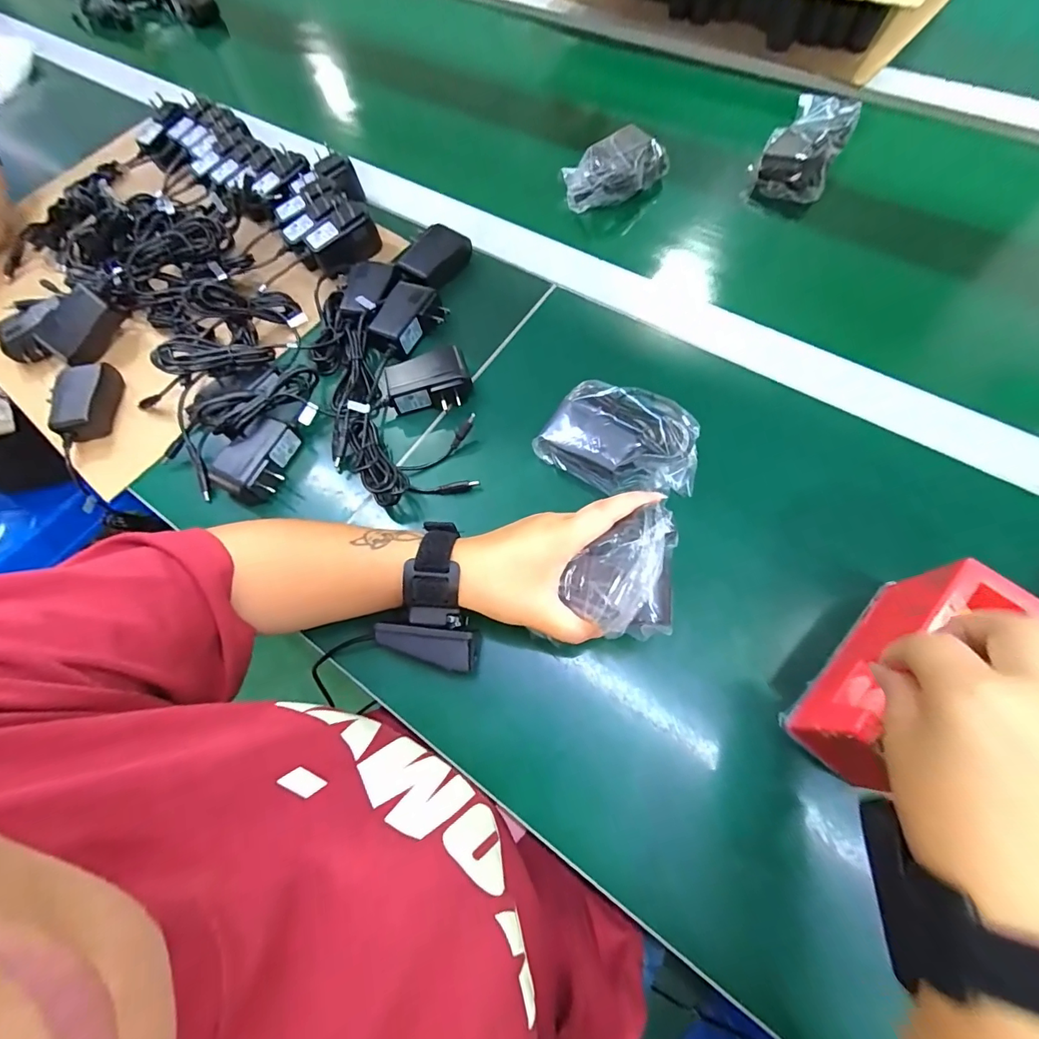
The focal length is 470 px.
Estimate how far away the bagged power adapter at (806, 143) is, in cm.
50.6
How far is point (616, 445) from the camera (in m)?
0.346
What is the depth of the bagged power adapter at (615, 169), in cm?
52.4
